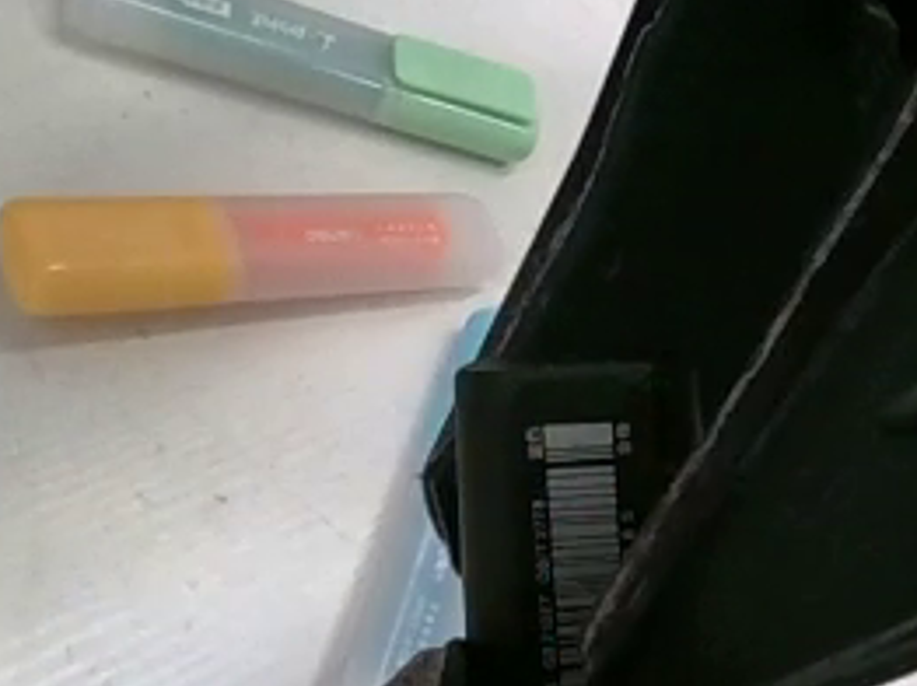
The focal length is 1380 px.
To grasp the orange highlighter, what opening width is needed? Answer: Approximately 0.9in.
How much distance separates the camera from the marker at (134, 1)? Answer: Approximately 11.7in.
